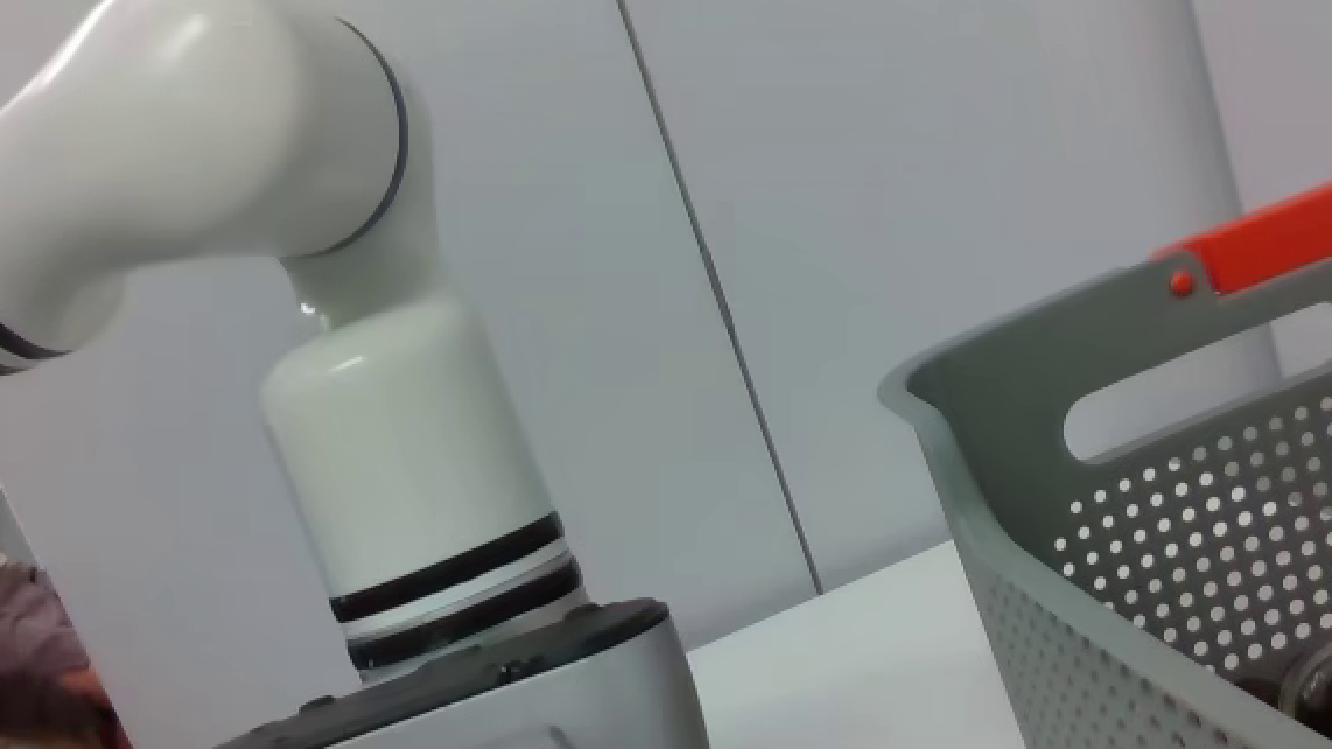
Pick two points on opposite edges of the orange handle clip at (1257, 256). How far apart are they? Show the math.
Actual span ≈ 2.6 cm
Edge pixels: (1242, 215), (1267, 280)
Span in pixels = √((1267 − 1242)² + (280 − 215)²) = 70 px
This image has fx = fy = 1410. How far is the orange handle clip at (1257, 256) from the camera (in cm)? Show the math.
Depth = focal length × actual span ÷ span in pixels = 1410 × 2.6 ÷ 70 = 52.4 cm
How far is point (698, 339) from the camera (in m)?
0.78
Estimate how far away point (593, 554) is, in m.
0.80
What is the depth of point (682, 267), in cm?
76.3
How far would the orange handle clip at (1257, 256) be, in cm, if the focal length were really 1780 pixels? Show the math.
Depth = focal length × actual span ÷ span in pixels = 1780 × 2.6 ÷ 70 = 66.1 cm
